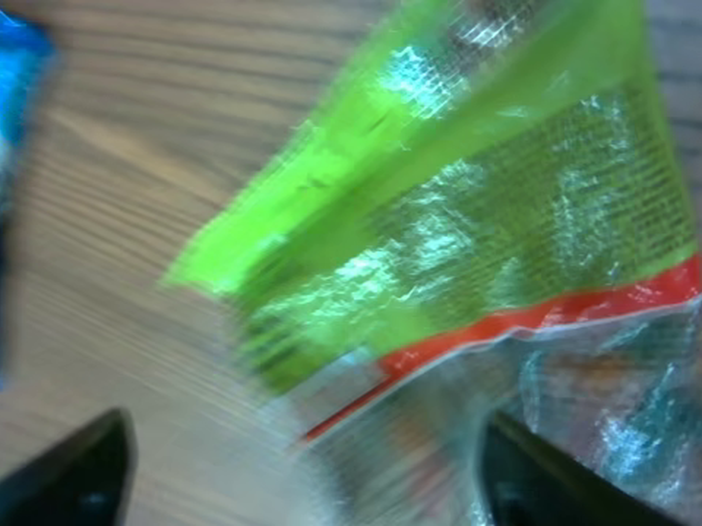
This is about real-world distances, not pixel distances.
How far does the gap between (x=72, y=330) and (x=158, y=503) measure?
10.2cm

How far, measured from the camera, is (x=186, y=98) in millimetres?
151

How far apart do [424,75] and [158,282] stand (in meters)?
0.12

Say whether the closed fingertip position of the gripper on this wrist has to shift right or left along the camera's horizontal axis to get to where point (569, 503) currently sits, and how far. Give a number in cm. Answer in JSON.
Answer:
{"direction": "right", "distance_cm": 3.9}

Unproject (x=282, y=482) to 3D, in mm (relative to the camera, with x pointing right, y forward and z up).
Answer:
(-30, 204, -96)

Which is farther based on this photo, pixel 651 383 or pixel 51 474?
pixel 651 383

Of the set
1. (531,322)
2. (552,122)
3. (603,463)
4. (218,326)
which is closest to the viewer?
(552,122)

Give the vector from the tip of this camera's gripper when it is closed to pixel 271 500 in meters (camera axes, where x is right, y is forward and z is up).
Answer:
(-0.026, 0.116, -0.073)

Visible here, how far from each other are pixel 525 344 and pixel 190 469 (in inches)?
6.51

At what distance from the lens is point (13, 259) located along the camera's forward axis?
20.1 cm

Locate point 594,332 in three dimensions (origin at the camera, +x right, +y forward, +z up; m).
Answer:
(0.066, 0.137, -0.019)

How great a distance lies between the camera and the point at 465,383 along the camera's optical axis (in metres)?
0.16

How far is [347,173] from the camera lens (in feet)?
0.46

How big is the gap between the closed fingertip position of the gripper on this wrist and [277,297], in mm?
64

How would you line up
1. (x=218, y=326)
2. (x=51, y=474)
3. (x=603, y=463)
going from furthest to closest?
1. (x=218, y=326)
2. (x=603, y=463)
3. (x=51, y=474)

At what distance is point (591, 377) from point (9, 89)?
0.688ft

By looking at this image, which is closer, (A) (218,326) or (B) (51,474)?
(B) (51,474)

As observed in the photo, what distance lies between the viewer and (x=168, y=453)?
0.721 ft

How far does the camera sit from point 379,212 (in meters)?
0.13

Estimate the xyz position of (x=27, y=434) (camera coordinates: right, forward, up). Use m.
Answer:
(-0.183, 0.249, -0.097)

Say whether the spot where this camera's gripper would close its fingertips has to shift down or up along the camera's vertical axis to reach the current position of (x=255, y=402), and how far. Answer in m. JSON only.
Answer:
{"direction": "down", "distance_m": 0.023}

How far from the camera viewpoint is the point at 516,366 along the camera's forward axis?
15.0 centimetres

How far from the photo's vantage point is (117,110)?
159 mm

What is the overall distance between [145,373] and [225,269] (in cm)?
7.4

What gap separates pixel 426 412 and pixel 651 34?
0.12 meters

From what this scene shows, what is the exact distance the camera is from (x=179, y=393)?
0.20m

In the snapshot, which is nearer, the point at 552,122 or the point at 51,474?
the point at 51,474
